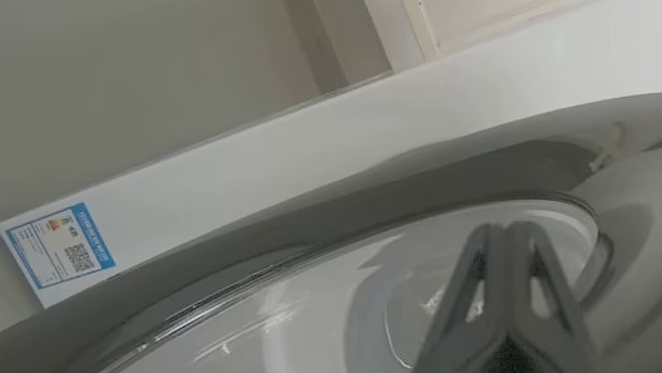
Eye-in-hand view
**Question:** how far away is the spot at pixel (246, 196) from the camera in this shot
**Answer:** 55.1 centimeters.

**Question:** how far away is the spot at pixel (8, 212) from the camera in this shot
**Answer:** 71.7 centimeters.

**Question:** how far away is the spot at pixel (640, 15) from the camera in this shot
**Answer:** 36.9 centimeters.

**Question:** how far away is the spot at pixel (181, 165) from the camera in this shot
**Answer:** 56.7 centimeters.

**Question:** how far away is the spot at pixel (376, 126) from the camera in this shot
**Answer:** 47.5 centimeters.

